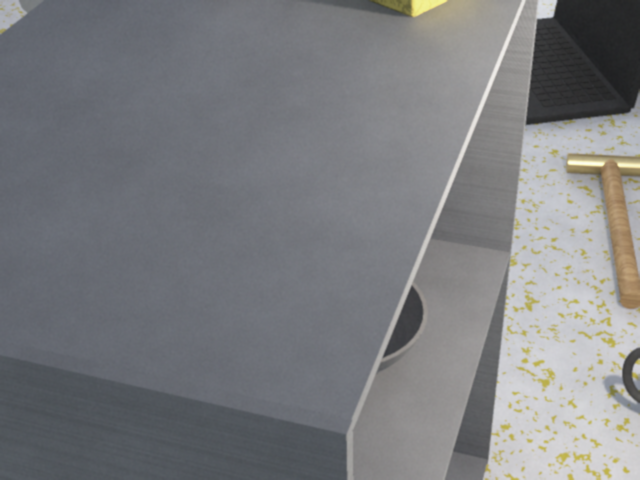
What's the camera depth reading for point <399, 46>? Reply in plain English. -> It's roughly 22.3 in from the lens.
How far away does point <583, 151> sit from the point where this was shot? Reply in plain English. -> Depth: 55.8 in.
Compared with point <36, 364>, is point <479, 461> farther from the camera? -> yes
Let me know the depth of point <578, 54>. Reply in plain English. -> Approximately 63.8 in.
Next, the distance between point <36, 364> and point <578, 54>. Reply in plain English. -> approx 54.8 in
